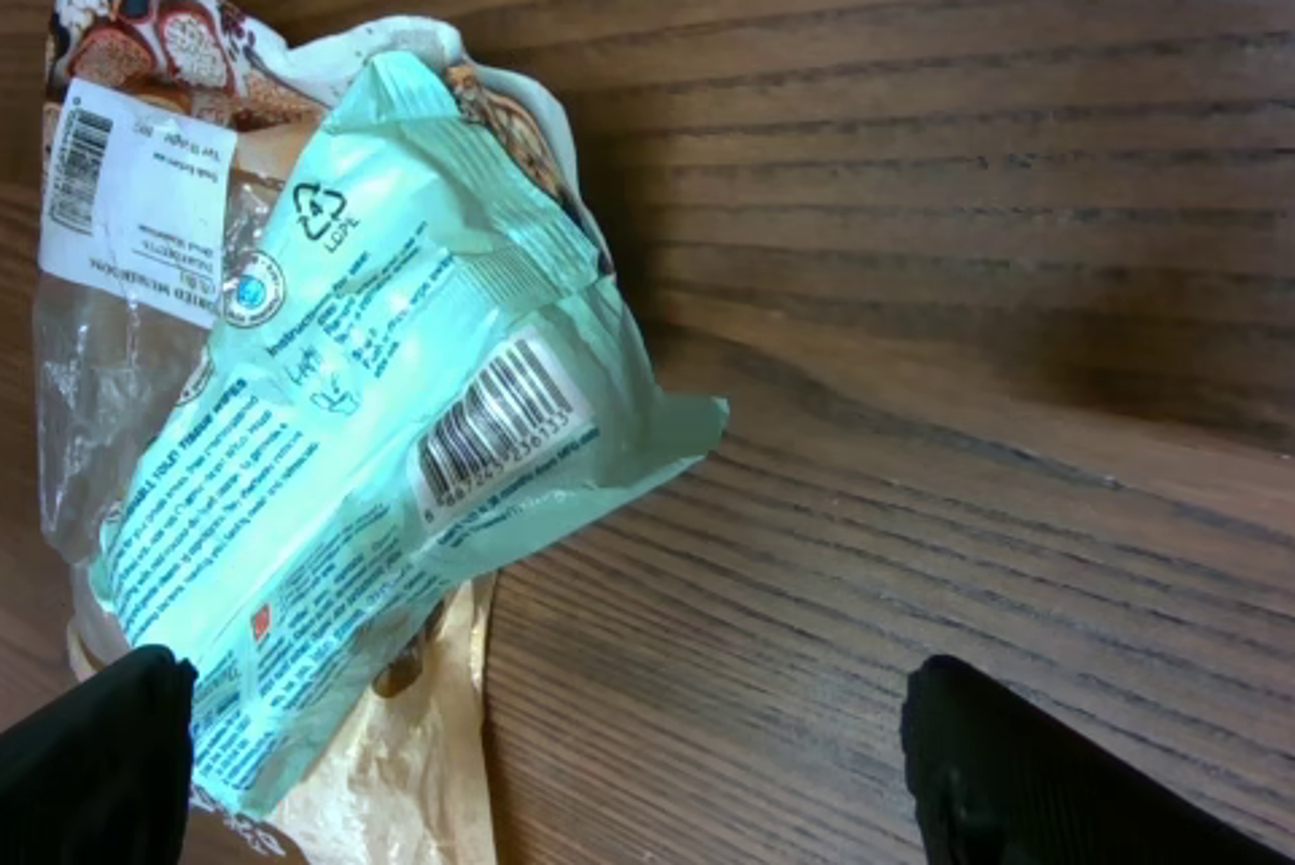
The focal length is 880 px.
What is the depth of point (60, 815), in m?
0.07
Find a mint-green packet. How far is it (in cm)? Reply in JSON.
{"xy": [426, 419], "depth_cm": 13.3}
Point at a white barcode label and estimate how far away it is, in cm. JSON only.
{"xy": [515, 416], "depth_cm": 12.3}
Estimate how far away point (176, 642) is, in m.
0.16
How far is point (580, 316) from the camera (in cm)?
12.8
